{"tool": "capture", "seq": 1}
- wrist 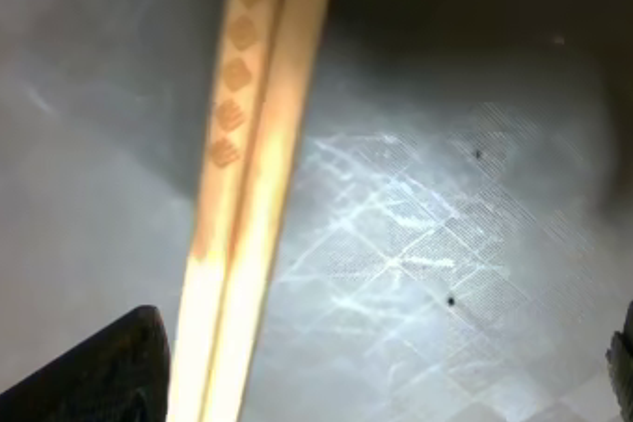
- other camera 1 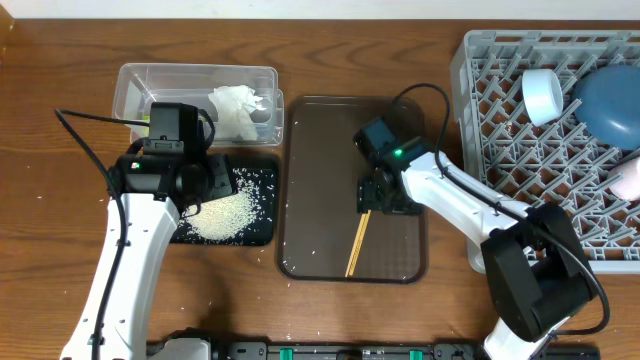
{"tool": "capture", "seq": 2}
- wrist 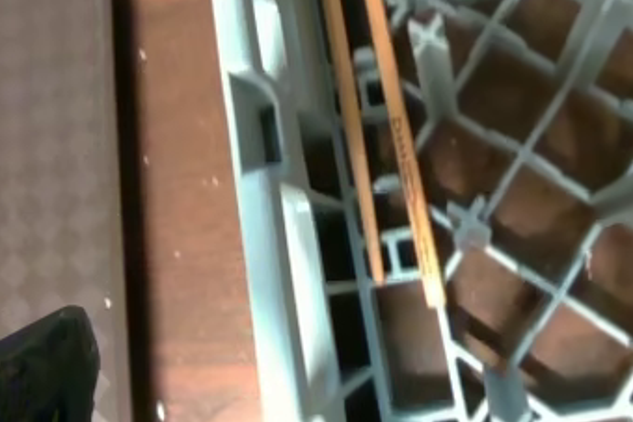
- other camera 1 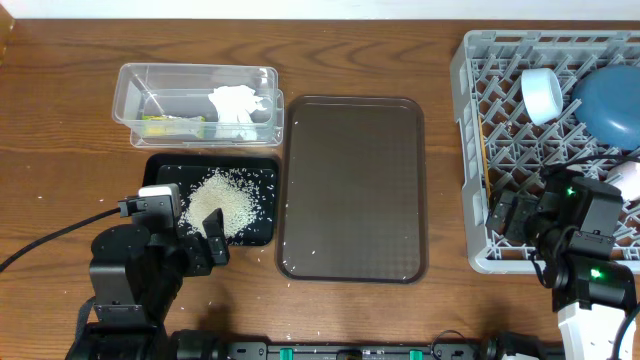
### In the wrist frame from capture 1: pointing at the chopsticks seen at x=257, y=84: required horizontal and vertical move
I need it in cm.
Translate 2.1cm left and 3.7cm up.

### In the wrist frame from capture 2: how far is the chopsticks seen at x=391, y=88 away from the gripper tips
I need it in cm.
About 15.8cm.

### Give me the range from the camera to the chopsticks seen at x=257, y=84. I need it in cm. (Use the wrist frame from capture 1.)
About 10.1cm from the camera.

